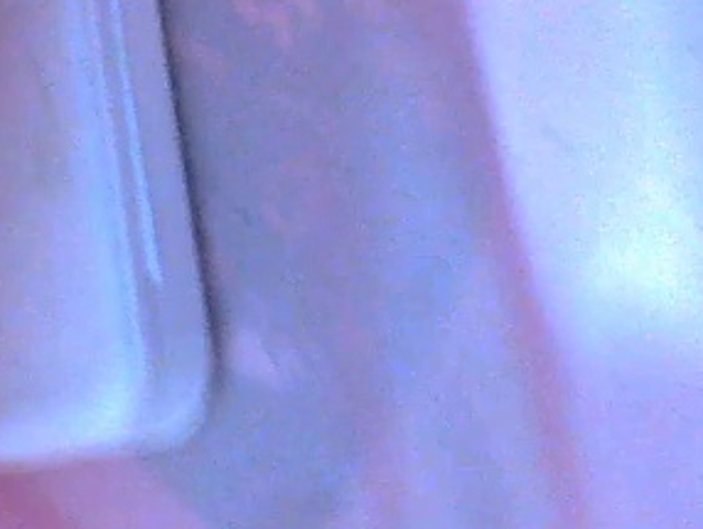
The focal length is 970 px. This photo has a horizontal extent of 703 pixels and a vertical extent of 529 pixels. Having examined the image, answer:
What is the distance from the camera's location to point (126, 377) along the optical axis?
0.19m

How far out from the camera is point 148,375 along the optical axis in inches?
7.48

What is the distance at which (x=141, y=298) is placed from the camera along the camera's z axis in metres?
0.19

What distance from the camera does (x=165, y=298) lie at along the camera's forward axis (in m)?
0.20

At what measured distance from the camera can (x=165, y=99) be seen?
0.21 m

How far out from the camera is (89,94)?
0.645ft

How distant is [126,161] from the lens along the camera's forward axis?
0.20 metres
